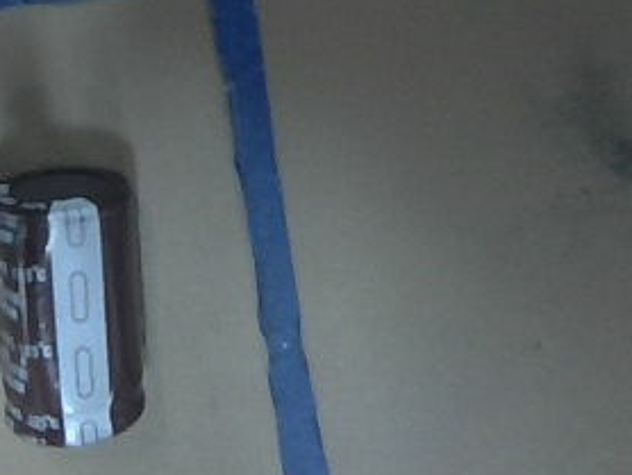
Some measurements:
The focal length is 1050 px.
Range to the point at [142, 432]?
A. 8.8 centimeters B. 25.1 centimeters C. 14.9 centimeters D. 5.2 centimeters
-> B.
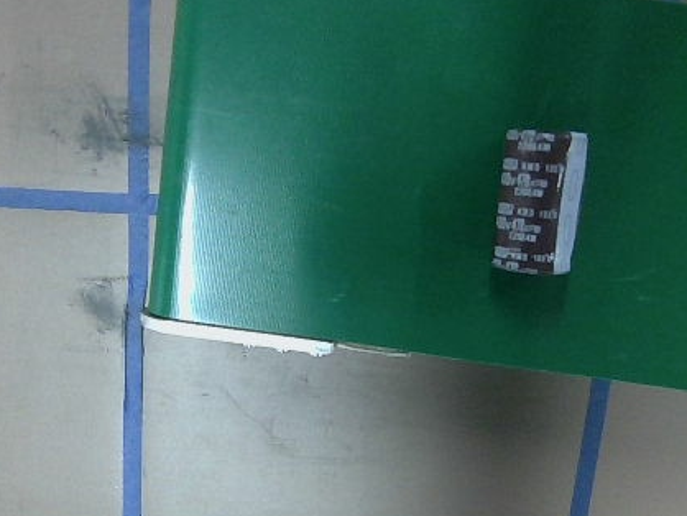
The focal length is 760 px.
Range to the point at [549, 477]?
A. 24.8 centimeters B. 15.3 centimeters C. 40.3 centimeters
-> C.
